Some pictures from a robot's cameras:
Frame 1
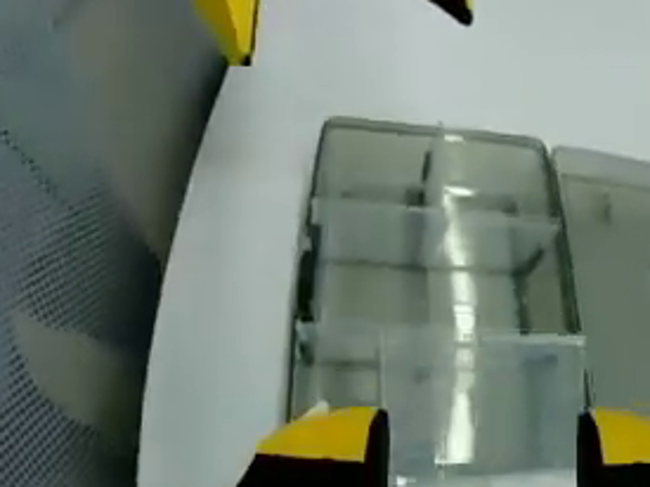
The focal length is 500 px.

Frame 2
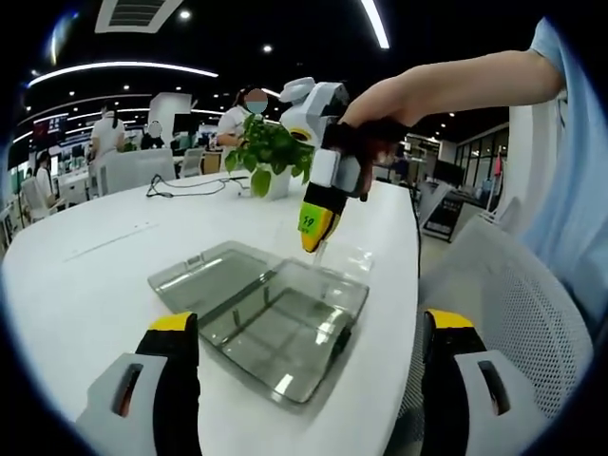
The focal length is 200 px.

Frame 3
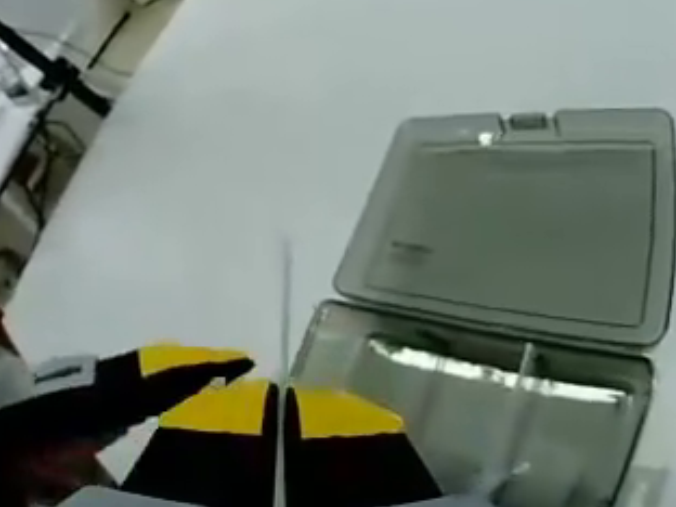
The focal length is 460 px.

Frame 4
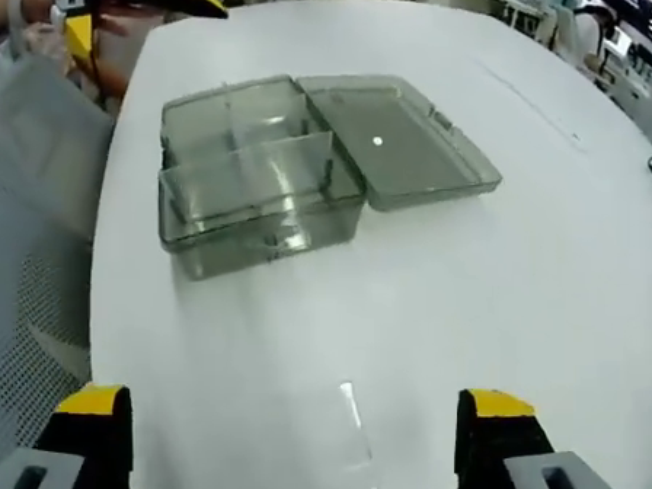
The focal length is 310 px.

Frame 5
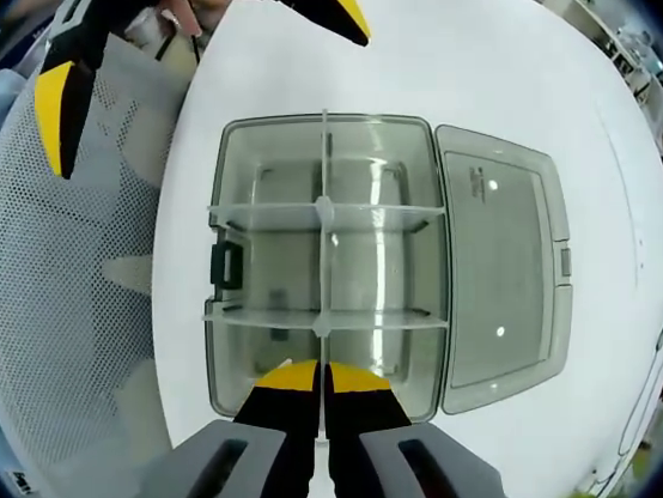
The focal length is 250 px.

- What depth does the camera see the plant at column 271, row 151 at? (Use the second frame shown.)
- 61.7 cm.
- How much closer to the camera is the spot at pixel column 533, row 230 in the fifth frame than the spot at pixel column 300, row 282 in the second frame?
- 13.3 cm.
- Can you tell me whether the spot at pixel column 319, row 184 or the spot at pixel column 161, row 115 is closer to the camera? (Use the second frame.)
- The spot at pixel column 319, row 184.
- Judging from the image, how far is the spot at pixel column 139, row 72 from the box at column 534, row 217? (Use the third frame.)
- 72.8 cm.
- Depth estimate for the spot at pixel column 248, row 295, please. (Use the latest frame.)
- 15.3 cm.
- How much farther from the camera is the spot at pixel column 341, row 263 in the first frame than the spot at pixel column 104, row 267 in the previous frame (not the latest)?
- 7.6 cm.
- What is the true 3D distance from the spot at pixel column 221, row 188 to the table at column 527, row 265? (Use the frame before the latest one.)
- 22.8 cm.
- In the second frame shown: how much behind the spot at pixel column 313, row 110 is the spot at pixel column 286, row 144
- 43.6 cm.
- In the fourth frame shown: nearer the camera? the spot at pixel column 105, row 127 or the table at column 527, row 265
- The table at column 527, row 265.
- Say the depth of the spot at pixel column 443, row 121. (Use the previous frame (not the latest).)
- 24.2 cm.
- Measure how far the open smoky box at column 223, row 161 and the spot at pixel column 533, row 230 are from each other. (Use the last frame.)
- 19.6 cm.
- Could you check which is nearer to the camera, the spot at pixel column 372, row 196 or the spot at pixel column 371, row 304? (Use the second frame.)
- The spot at pixel column 371, row 304.
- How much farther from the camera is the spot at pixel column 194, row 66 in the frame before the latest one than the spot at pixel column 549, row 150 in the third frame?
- 15.3 cm.
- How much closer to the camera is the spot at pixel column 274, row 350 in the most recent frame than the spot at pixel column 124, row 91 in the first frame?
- 12.8 cm.
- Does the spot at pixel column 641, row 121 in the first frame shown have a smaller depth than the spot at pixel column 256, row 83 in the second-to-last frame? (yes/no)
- No.
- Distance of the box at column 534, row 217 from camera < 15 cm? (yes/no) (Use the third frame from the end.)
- No.
